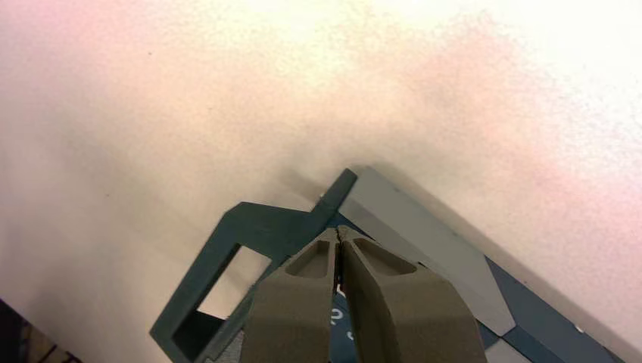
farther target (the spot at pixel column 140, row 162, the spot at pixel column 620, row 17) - the spot at pixel column 140, row 162
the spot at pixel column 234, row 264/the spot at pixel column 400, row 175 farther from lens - the spot at pixel column 234, row 264
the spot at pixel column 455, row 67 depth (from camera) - 20 centimeters
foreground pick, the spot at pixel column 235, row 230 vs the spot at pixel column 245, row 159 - the spot at pixel column 235, row 230
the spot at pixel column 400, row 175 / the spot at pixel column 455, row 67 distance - 8 centimeters
